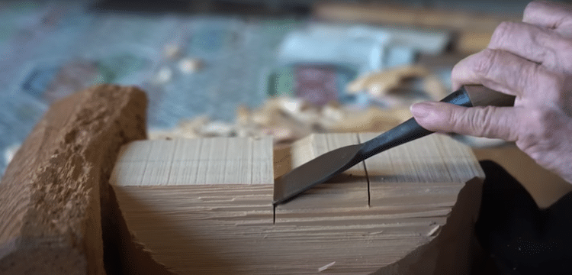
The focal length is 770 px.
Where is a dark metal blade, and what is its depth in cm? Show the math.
Location: (315, 173)
Endpoints: (274, 194), (361, 146)
Apparent size = √((361 - 274)² + (194 - 146)²) = 99 px
True size ≈ 6.1 cm
Depth = focal length × true size / apparent size = 770 × 6.1 / 99 = 47.4 cm
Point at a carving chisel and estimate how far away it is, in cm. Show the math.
Location: (373, 147)
Endpoints: (274, 192), (512, 96)
Apparent size = √((512 - 274)² + (192 - 96)²) = 257 px
True size ≈ 15.5 cm
Depth = focal length × true size / apparent size = 770 × 15.5 / 257 = 46.4 cm
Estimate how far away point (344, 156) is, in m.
0.465
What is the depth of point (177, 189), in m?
0.465
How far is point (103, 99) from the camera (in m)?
0.545
